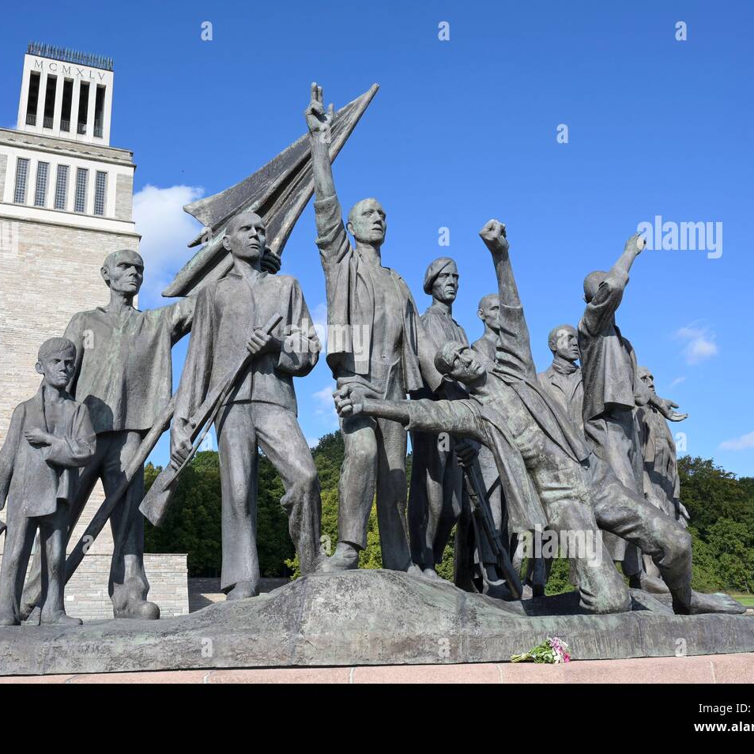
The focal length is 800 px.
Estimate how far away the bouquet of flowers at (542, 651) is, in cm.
441.4
